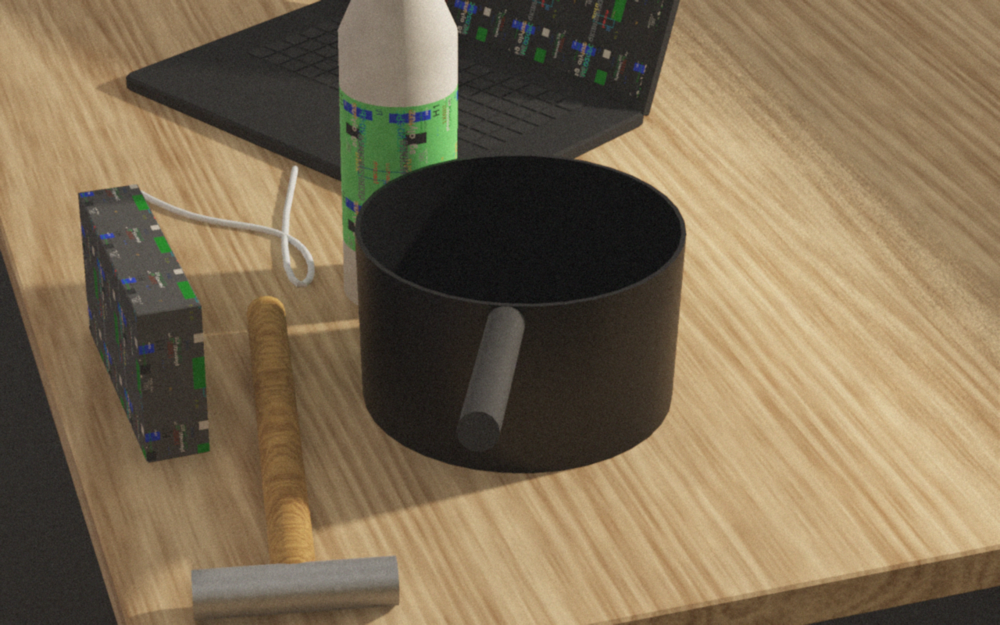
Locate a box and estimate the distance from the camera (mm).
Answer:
[144,323], 1344 mm

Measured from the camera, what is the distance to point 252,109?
1800mm

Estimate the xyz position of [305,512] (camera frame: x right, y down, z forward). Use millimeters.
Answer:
(-109, 112, 1311)

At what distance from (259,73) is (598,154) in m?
0.290

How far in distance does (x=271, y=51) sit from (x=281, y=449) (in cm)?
61.4

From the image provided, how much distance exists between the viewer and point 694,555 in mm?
1315

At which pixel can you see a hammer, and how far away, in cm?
(287, 508), 130.5 cm

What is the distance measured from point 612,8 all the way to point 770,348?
1.334 feet

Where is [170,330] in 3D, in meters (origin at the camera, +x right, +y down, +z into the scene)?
(-0.190, 0.011, 1.352)

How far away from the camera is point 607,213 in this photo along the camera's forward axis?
58.91 inches

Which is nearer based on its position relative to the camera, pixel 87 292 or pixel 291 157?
pixel 87 292

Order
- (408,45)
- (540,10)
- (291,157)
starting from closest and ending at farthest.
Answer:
1. (408,45)
2. (291,157)
3. (540,10)

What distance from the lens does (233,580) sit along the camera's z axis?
1.247 metres

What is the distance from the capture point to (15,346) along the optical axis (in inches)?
119.60

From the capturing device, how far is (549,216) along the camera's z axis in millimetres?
1515

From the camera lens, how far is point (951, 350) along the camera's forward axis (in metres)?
1.518

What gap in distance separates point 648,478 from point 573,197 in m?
0.214

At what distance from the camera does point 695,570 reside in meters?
1.303

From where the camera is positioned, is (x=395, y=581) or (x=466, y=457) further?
(x=466, y=457)
